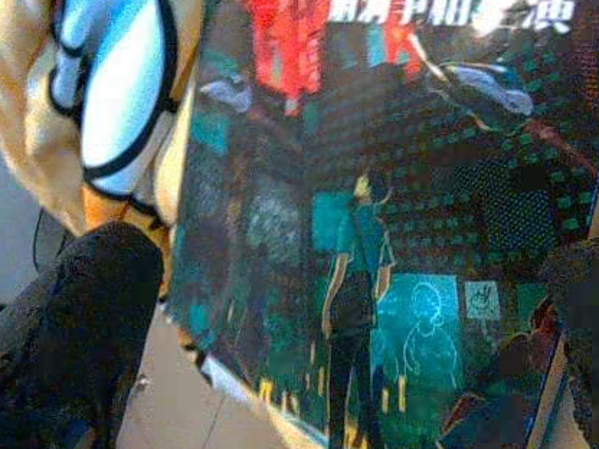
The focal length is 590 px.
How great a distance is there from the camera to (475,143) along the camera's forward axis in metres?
0.112

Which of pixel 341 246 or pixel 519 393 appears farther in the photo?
pixel 341 246

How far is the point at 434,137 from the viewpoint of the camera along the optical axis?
11.8 cm

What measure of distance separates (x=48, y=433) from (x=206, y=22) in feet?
0.508

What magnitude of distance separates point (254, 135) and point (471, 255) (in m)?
0.081

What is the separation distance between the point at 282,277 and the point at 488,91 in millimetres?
82

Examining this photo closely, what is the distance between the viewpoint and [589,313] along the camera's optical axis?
0.085m

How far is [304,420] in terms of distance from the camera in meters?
0.165

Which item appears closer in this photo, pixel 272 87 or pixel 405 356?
pixel 405 356

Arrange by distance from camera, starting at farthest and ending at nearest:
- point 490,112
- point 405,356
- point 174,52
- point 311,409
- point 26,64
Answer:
point 26,64, point 174,52, point 311,409, point 405,356, point 490,112

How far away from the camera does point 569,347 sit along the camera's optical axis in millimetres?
93

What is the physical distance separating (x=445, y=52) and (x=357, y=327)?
0.221ft

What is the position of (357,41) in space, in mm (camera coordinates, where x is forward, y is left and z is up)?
(132, -13, 42)

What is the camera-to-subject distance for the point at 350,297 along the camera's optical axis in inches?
5.63

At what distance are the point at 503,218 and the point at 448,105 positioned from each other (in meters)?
0.025

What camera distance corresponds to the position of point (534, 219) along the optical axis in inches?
4.16

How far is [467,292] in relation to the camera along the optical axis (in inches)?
4.62

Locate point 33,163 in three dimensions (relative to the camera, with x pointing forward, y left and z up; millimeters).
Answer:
(293, 133, 31)

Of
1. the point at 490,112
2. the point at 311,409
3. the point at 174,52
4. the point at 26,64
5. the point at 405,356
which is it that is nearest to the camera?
the point at 490,112

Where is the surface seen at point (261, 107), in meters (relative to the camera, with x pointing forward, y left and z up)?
(0.167, 0.011, 0.034)

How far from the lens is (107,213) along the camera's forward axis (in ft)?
0.895

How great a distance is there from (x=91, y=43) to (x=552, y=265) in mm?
195
